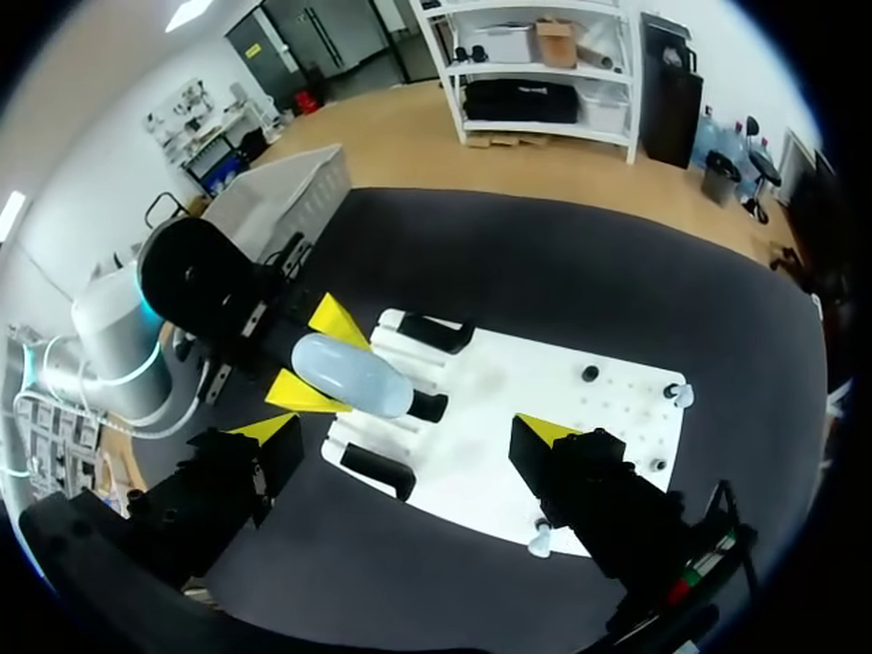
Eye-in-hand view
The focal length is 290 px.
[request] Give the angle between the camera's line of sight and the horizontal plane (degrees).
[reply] 61
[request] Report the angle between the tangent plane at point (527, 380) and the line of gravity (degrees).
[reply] 89
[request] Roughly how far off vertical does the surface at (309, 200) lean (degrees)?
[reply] 9
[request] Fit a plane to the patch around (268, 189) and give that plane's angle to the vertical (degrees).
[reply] 17
